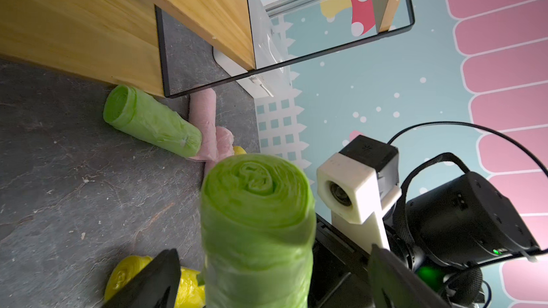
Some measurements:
The green roll at [134, 113] sits toward which compass direction, west or east, if this photo was taken with the camera level and looking south? east
Suppose someone stood far beyond both objects, looking straight back toward the camera. Which would be farther from them, the green roll at [134, 113] or the pale pink roll at [203, 98]? the green roll
